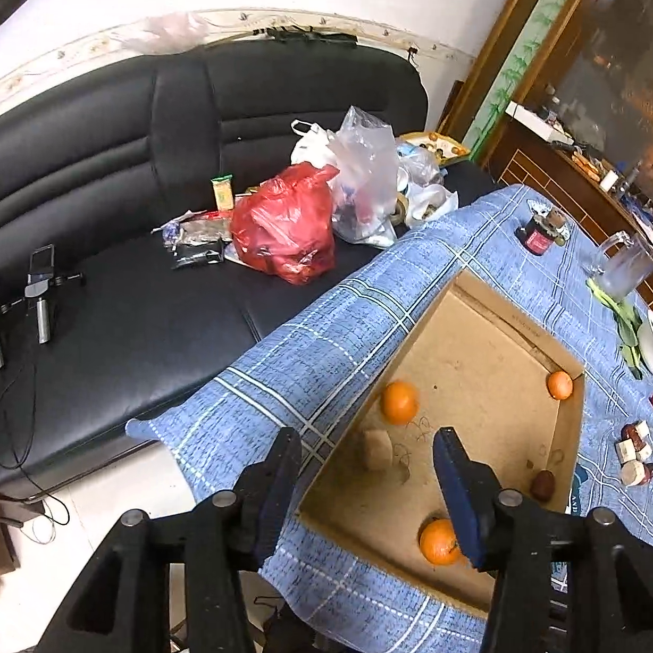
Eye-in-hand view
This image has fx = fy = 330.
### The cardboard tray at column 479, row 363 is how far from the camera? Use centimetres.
33.0 centimetres

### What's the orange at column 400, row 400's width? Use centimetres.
2.9 centimetres

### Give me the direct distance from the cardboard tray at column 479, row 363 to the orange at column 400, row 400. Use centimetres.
12.7 centimetres

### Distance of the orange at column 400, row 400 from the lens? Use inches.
9.7 inches

